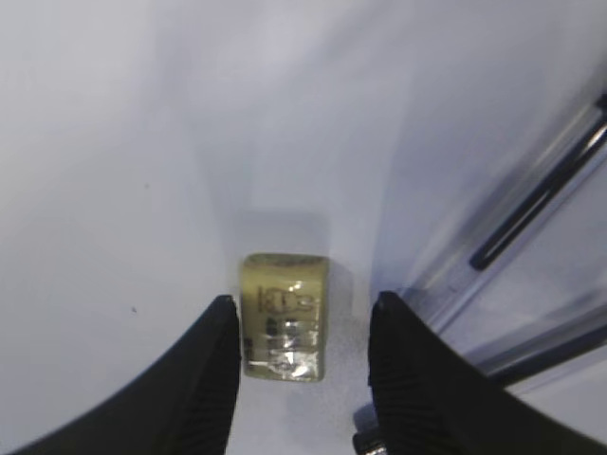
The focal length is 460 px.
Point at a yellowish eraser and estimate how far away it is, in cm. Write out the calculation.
Position in the image: (283, 316)
Edge pixels: (280, 380), (284, 254)
Size in the image = √((284 − 280)² + (380 − 254)²) = 126 px
True size ≈ 3.3 cm
Depth = focal length × true size / size in the image = 460 × 3.3 / 126 = 12.0 cm
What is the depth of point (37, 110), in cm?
11.8
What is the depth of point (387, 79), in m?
0.104
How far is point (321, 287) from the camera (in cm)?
11.6
